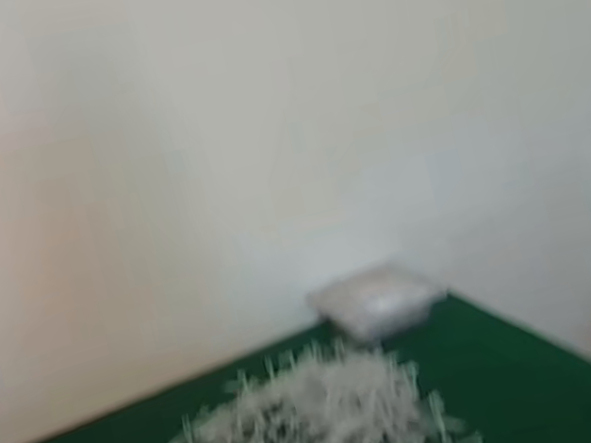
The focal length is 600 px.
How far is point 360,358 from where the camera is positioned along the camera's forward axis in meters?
0.841

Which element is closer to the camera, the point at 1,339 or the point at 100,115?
the point at 1,339

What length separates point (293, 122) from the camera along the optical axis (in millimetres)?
1029

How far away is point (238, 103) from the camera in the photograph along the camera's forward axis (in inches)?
39.34

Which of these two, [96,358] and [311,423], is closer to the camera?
[311,423]

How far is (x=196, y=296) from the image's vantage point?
39.21 inches

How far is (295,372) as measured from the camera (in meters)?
0.831

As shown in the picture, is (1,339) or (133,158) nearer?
(1,339)

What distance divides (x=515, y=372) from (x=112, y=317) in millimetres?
601

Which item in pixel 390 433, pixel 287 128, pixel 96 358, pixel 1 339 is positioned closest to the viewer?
pixel 390 433

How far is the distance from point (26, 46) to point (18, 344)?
41.6cm

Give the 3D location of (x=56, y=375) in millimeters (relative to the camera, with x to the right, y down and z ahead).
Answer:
(-341, 220, 850)

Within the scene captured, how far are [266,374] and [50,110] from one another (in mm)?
493

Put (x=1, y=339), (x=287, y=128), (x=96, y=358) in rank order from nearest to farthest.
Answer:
1. (x=1, y=339)
2. (x=96, y=358)
3. (x=287, y=128)

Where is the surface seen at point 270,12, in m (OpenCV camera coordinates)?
(-0.039, -0.328, 0.945)

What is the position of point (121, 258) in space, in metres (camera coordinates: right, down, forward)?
(-0.275, 0.059, 0.941)

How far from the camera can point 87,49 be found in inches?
34.93

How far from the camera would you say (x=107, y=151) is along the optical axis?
0.930 meters

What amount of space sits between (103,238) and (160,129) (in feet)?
0.647

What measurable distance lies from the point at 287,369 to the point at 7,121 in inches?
20.69

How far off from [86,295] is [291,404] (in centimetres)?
36.0

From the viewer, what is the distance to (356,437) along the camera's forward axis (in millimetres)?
704

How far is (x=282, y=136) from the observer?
1.033 metres
